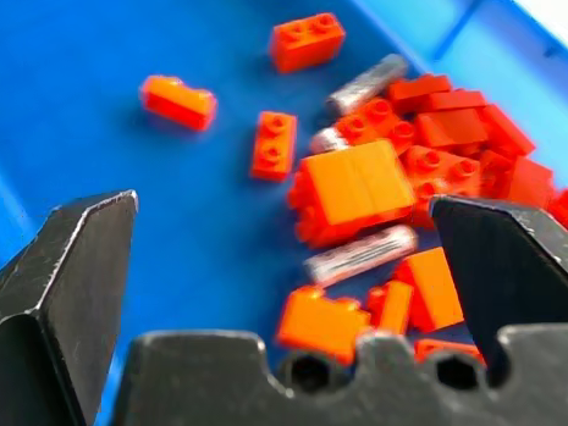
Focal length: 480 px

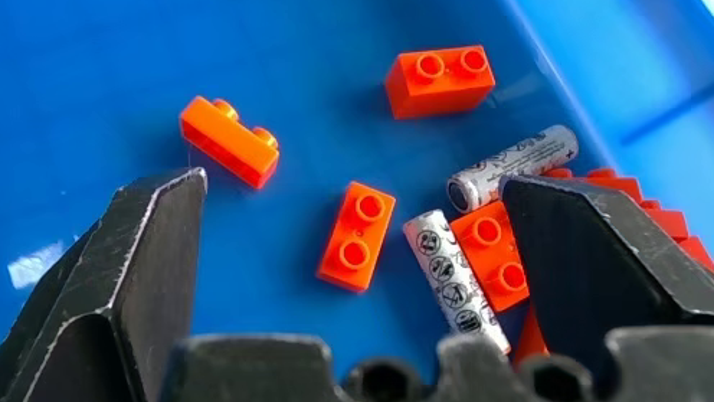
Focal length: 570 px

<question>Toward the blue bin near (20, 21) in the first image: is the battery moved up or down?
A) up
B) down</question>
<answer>A) up</answer>
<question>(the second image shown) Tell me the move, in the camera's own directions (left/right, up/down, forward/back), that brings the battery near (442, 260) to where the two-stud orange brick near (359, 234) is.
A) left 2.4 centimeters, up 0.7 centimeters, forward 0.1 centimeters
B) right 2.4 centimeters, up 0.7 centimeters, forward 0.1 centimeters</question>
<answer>A) left 2.4 centimeters, up 0.7 centimeters, forward 0.1 centimeters</answer>
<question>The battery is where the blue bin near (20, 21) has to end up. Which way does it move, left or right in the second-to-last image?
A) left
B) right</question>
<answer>B) right</answer>
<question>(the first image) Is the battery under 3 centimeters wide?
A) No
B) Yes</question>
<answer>B) Yes</answer>
